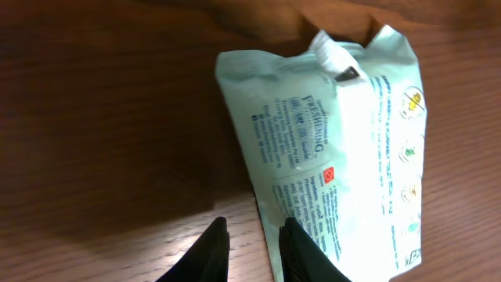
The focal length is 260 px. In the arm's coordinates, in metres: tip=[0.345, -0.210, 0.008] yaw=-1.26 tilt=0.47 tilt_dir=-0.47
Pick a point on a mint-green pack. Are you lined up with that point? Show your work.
Mint-green pack: pixel (327, 108)
Where the gripper would land: (235, 211)
Offset right in the image ≈ 0.029 m
Offset up in the image ≈ 0.046 m
Image right, in the arm's axes = (cos(yaw), sin(yaw)) = (cos(-1.26), sin(-1.26)) = (0.306, -0.952)
Image up, in the arm's axes = (-sin(yaw), cos(yaw)) = (0.952, 0.306)
Move = offset right × image right + offset up × image up = 0.029 × (0.306, -0.952) + 0.046 × (0.952, 0.306) = (0.053, -0.014) m
New position = tip + move = (0.345, -0.210) + (0.053, -0.014) = (0.398, -0.224) m
Distance to move = √(0.053² + (-0.014)²) = 0.055 m
Lined up (within 0.02 m)? 0.055 ≥ 0.02, so no
